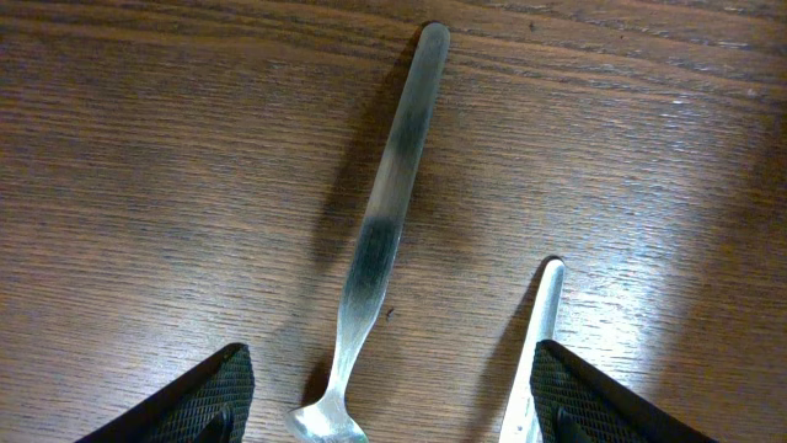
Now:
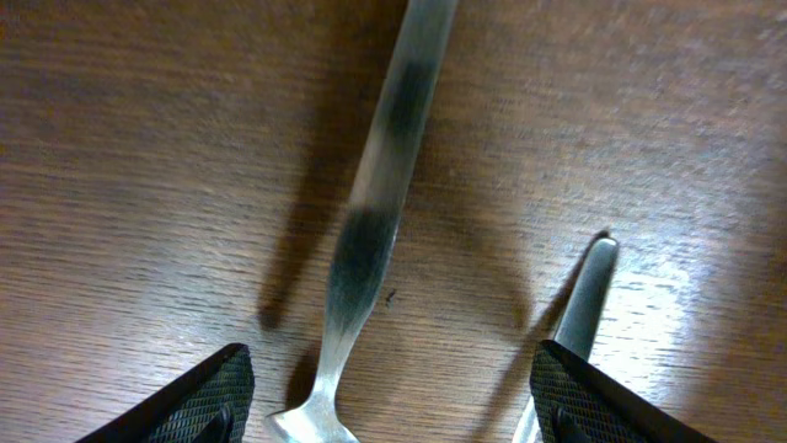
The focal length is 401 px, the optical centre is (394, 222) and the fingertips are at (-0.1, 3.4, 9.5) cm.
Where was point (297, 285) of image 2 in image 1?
[314, 303]
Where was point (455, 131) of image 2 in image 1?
[437, 183]
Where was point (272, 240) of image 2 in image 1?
[295, 267]
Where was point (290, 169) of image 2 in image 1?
[312, 212]
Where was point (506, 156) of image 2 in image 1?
[478, 202]
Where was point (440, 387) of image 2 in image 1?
[432, 390]
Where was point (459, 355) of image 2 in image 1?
[447, 362]
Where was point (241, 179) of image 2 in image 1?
[273, 219]
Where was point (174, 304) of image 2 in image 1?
[213, 319]
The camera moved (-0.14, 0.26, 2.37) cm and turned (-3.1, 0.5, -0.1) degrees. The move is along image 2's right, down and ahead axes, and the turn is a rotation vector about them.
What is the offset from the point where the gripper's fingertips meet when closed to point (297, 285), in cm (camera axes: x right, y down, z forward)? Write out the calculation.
Match in image 1: (314, 303)
Lens distortion: small
With the camera's turn undone = (314, 303) rotated by (3.1, -0.5, 0.1) degrees = (311, 281)
Disparity in x = 311 - 297 = 14 px
Pixels from centre = 311 - 394 = -83 px
Depth = (focal length * move right - pixels from centre * move ahead) / disparity = (401 * (-0.14) - (-83) * 2.37) / 14 = (-56.14 - (-196.71)) / 14 = 140.57 / 14 = 10.0 cm
Right of the camera = (x - centre x) * depth / focal length = (297 - 394) * 10.0 / 401 = -2.4 cm
Down from the camera = (y - centre y) * depth / focal length = (285 - 222) * 10.0 / 401 = 1.6 cm
From the fingertips = (right, down, depth) - fingertips = (-2.4, 1.6, 10.0) - (-0.1, 3.4, 9.5) = (-2.3, -1.8, 0.5) cm
Between the fingers? maybe
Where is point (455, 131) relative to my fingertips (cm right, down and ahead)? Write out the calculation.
Match in image 1: (437, 183)
Lens distortion: small
With the camera's turn undone = (437, 183) rotated by (3.1, -0.5, 0.1) degrees = (434, 161)
Disparity in y = 161 - 131 = 30 px
Pixels from centre = 161 - 222 = -61 px
Depth = (focal length * move down - pixels from centre * move ahead) / disparity = (401 * 0.26 - (-61) * 2.37) / 30 = (104.26 - (-144.57)) / 30 = 248.83 / 30 = 8.3 cm
Right of the camera = (x - centre x) * depth / focal length = (455 - 394) * 8.3 / 401 = 1.3 cm
Down from the camera = (y - centre y) * depth / focal length = (131 - 222) * 8.3 / 401 = -1.9 cm
From the fingertips = (right, down, depth) - fingertips = (1.3, -1.9, 8.3) - (-0.1, 3.4, 9.5) = (1.4, -5.3, -1.2) cm
Between the fingers? no
